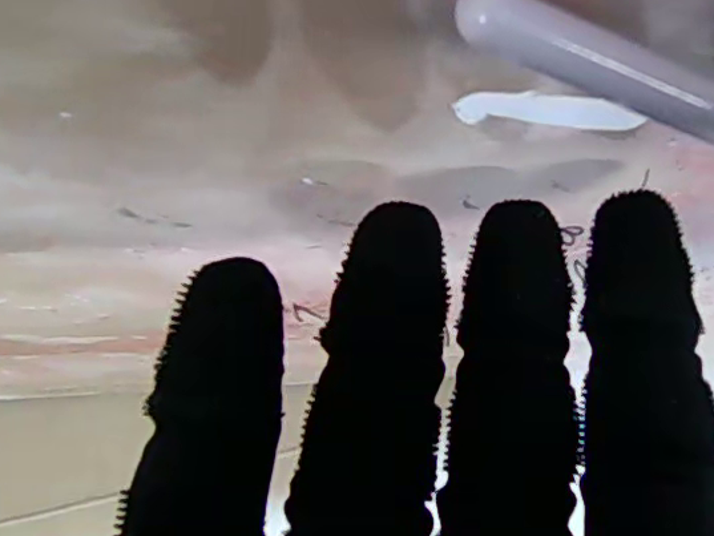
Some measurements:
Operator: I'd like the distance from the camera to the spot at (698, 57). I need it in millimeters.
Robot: 106 mm
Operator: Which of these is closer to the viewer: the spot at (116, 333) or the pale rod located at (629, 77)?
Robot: the pale rod located at (629, 77)
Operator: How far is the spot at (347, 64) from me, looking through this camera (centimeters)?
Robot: 11.1 cm
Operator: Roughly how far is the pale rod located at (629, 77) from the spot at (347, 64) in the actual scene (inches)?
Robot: 1.7 in
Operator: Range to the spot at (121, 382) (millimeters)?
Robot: 392 mm
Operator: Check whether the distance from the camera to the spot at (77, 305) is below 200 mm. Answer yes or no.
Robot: no
